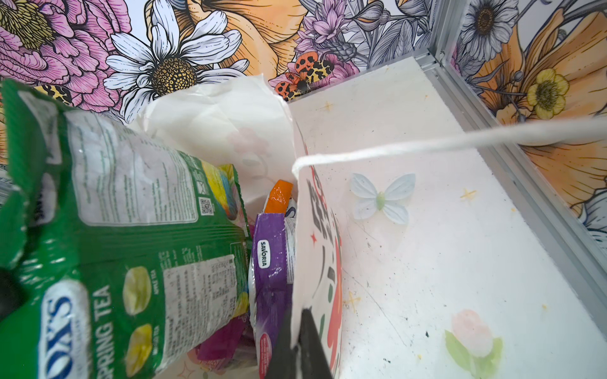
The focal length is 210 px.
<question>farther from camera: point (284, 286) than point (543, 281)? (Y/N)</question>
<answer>N</answer>
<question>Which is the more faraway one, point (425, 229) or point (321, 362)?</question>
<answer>point (425, 229)</answer>
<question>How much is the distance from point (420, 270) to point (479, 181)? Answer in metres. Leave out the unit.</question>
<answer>0.160</answer>
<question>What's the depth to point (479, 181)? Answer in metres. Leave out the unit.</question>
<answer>0.324</answer>
